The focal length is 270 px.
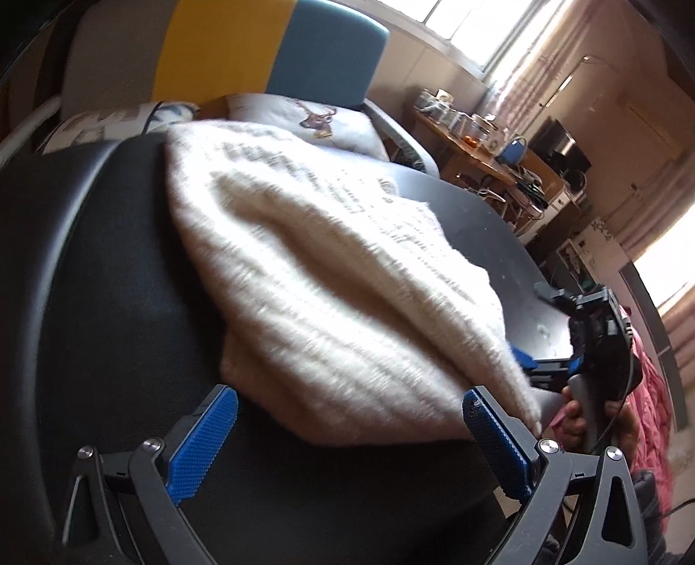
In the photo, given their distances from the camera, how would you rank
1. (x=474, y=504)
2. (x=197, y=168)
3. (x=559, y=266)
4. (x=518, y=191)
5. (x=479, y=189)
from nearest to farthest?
(x=474, y=504) < (x=197, y=168) < (x=479, y=189) < (x=518, y=191) < (x=559, y=266)

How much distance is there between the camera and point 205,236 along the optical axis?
175mm

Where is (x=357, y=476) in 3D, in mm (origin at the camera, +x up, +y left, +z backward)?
(-136, -7, -157)

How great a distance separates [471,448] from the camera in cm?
20.3

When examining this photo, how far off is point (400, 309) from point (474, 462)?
17.1 cm

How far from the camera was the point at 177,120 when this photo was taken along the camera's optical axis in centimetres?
50.4

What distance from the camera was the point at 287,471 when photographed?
0.469 feet

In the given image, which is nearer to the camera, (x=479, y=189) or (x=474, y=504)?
(x=474, y=504)

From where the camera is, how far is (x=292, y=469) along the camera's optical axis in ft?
0.476

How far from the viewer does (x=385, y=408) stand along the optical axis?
14.3 cm

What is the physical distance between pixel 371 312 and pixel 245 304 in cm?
8.2

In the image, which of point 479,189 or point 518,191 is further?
point 518,191

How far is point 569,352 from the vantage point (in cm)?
41.2

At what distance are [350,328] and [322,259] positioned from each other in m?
0.057

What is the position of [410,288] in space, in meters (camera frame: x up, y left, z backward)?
(-0.003, -0.042, -0.179)

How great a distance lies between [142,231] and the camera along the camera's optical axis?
20.2 cm

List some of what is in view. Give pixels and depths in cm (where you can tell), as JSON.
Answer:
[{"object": "black seat", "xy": [106, 305]}, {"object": "fluffy white sweater", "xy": [332, 278], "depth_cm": 19.1}]

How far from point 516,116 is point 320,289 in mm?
1683
